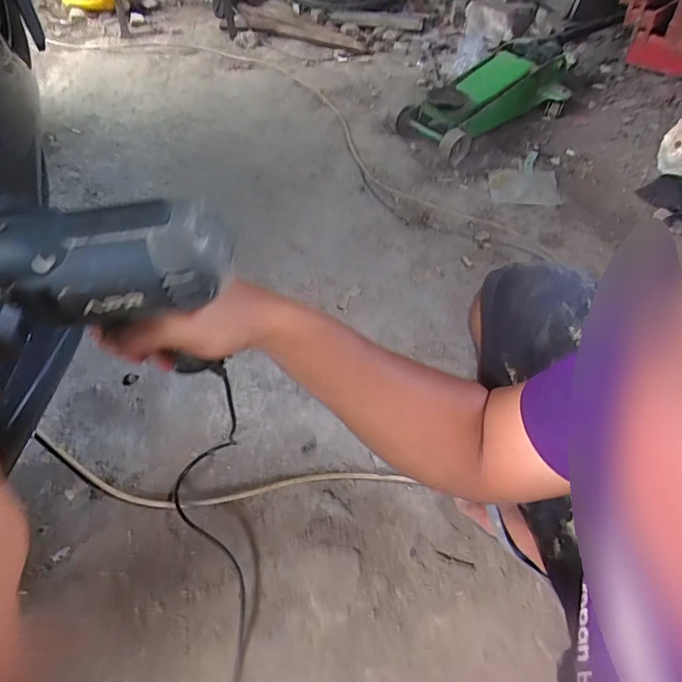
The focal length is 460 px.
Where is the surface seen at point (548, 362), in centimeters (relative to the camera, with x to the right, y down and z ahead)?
(19.0, 2.0, 41.9)

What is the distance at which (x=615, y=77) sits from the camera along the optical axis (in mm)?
1454

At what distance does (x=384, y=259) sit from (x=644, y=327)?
0.652 metres

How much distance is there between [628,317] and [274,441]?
2.948ft

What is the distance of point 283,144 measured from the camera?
4.222ft

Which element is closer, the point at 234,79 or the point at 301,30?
the point at 234,79

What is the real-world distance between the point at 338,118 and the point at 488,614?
1.353 meters

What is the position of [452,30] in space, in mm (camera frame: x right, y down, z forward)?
(415, -1155, 1702)

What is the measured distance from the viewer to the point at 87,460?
2.390 ft

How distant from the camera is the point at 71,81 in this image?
1.440 metres

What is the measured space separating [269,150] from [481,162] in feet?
1.909

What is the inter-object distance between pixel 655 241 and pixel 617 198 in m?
0.151

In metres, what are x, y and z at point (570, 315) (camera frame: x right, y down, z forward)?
(0.205, -0.023, 0.408)

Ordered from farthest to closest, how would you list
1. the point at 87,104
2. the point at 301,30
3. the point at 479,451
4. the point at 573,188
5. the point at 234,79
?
the point at 301,30 → the point at 234,79 → the point at 87,104 → the point at 573,188 → the point at 479,451

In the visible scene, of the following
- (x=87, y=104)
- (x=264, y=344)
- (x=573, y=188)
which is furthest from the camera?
(x=87, y=104)

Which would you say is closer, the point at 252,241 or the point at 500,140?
the point at 252,241

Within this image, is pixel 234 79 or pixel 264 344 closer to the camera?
pixel 264 344

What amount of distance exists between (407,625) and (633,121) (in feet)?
4.905

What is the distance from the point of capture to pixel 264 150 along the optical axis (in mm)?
1207

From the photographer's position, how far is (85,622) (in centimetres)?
59.3

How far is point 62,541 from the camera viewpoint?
25.51 inches

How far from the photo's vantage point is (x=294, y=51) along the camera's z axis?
1655 millimetres

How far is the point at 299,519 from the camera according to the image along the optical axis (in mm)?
695
